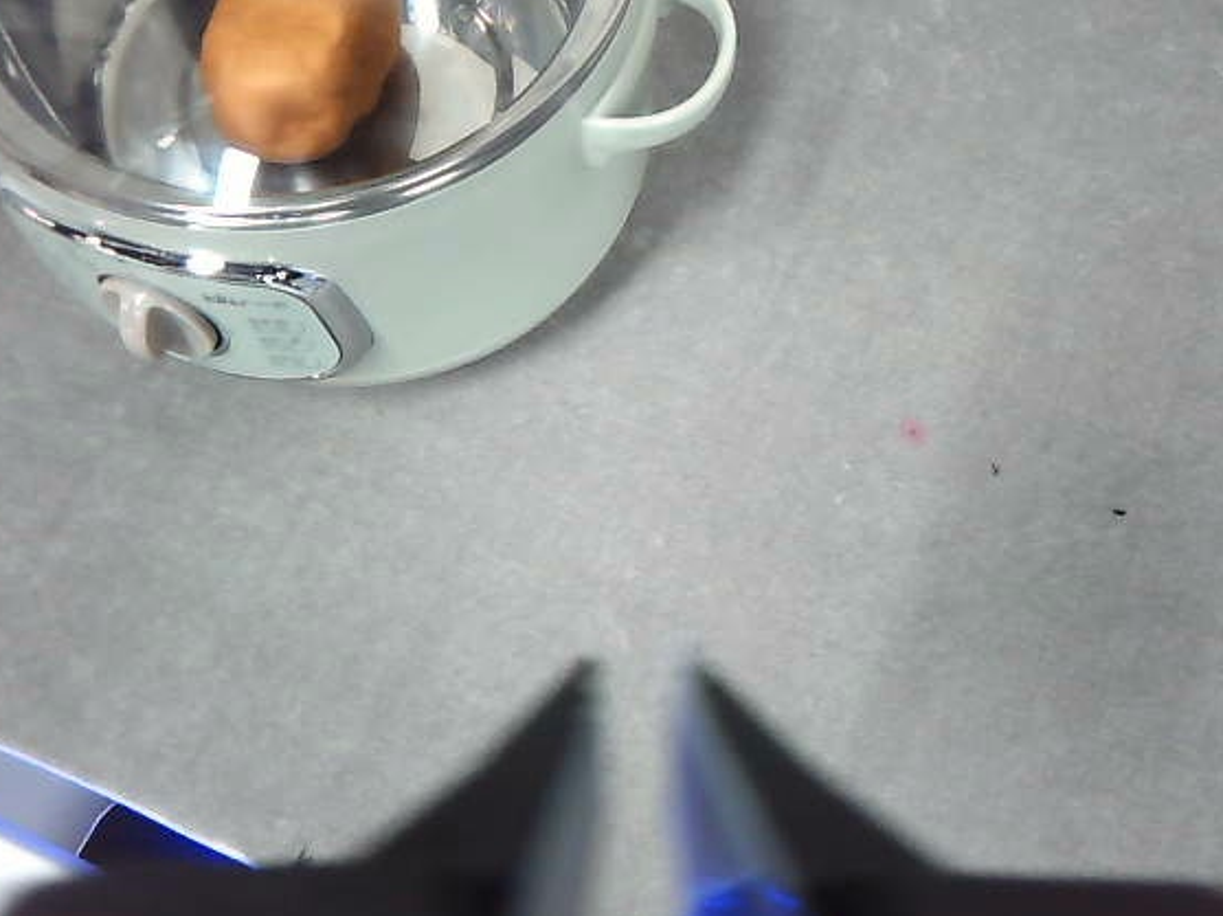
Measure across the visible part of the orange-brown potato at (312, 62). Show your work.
Physical size ≈ 6.8 cm
Opposite edges: (203, 62), (396, 62)
Size in the image = 396 − 203 = 193 px
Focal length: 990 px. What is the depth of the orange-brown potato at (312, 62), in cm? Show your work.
Depth = focal length × physical size ÷ size in the image = 990 × 6.8 ÷ 193 = 34.9 cm
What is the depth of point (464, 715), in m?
0.38
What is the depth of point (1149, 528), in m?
0.41
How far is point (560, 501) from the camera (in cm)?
41.1
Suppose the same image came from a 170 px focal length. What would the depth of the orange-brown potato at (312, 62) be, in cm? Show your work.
Depth = focal length × physical size ÷ size in the image = 170 × 6.8 ÷ 193 = 6.0 cm
